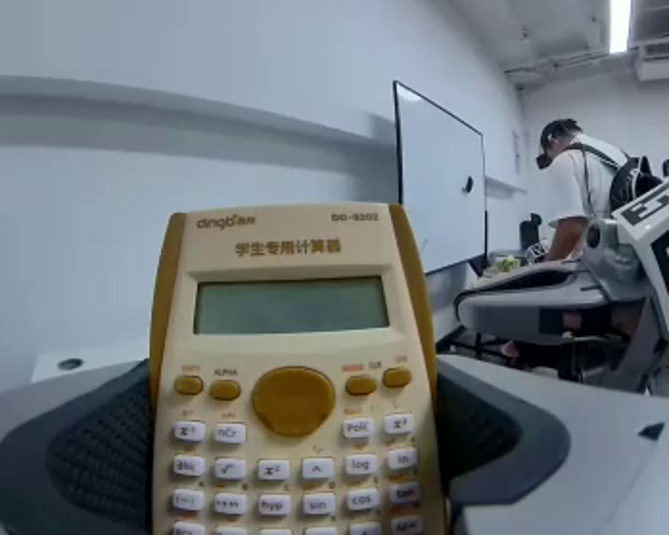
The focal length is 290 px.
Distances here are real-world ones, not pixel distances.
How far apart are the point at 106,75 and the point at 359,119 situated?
101.0 centimetres

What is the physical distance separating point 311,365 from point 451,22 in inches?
122.01

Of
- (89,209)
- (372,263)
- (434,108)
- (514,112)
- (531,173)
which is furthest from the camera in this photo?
(531,173)

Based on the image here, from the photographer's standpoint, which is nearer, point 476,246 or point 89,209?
point 89,209

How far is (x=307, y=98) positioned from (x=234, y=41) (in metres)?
0.347

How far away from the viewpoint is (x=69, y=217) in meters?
0.612

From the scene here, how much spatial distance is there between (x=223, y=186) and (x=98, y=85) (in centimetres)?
52.5

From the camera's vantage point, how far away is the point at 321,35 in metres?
0.980

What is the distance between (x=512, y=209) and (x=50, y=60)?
4.360m

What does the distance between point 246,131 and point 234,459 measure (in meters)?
1.096

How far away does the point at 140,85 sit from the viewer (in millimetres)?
562

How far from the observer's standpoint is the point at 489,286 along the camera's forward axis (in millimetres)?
230

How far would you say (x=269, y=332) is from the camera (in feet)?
0.321

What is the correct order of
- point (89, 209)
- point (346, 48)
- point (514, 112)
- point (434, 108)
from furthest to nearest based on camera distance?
point (514, 112) → point (434, 108) → point (346, 48) → point (89, 209)

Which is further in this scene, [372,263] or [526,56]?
[526,56]

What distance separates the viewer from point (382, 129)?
1319mm

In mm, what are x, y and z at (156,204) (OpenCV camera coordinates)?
(-562, -187, 790)

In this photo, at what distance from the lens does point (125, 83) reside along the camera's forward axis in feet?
1.745

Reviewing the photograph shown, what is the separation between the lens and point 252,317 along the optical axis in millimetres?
98

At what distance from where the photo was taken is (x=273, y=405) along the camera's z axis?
3.48 inches

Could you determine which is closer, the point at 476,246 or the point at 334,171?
the point at 334,171

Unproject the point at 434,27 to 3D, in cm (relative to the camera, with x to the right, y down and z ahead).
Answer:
(84.4, -179.0, 173.5)

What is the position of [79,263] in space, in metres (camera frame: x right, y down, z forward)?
(-0.731, 0.019, 0.653)
